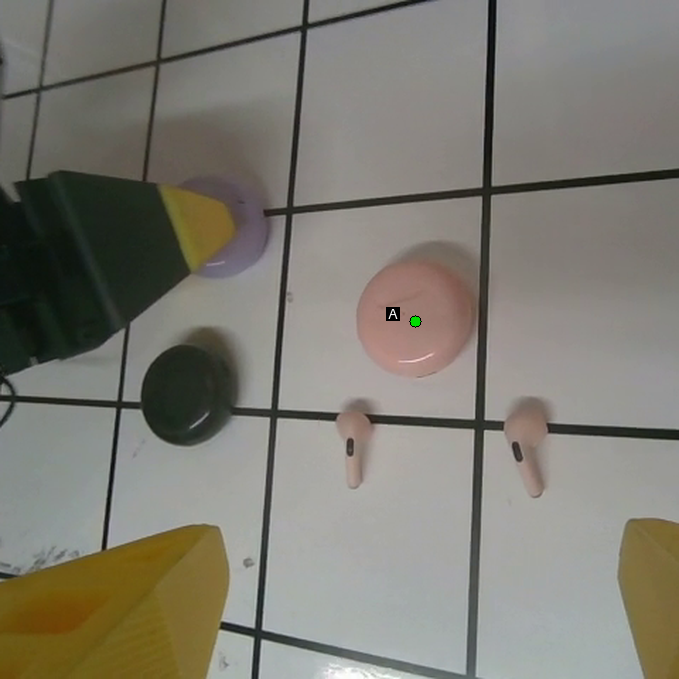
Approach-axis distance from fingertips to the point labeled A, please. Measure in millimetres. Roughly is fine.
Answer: 138
